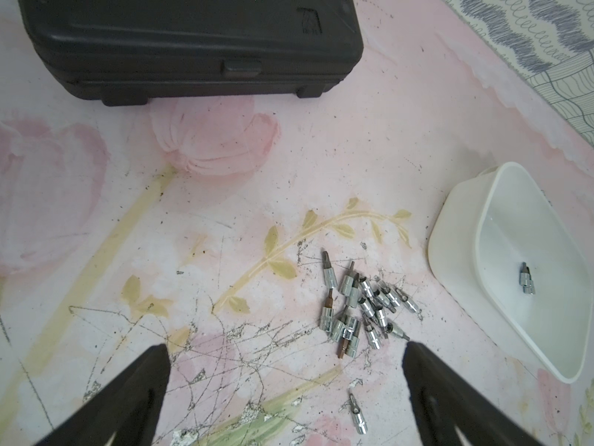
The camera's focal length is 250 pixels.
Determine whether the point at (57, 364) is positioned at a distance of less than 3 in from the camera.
no
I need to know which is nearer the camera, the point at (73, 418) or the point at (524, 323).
Going with the point at (73, 418).
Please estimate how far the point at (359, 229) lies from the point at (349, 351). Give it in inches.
They're about 5 in apart.
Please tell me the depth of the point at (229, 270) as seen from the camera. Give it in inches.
Maybe 8 in.
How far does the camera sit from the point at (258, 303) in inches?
Somewhere near 9 in.
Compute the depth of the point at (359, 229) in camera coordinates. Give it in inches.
Approximately 11 in.
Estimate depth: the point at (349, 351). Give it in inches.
Close to 10 in.
